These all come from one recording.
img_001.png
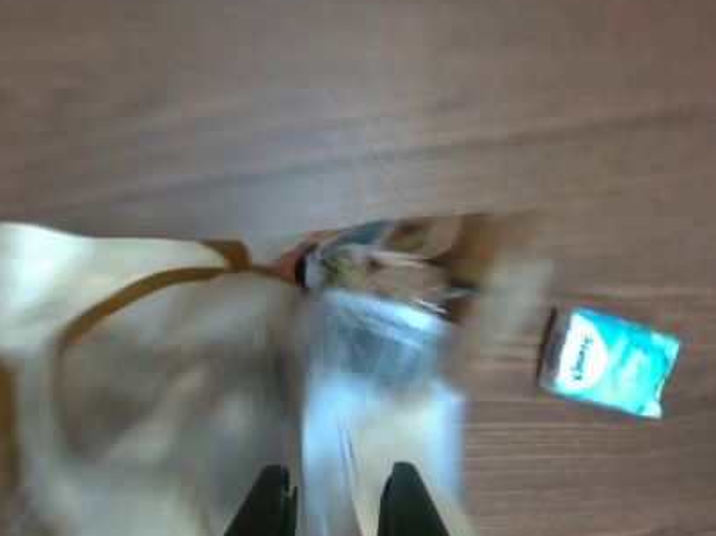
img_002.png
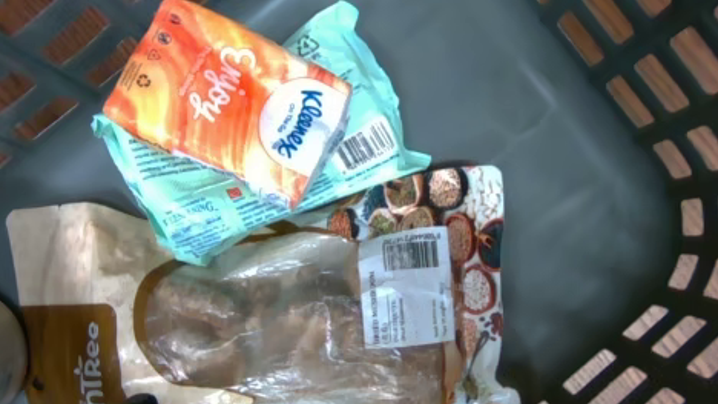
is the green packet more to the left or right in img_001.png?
Right.
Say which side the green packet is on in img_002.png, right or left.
Left.
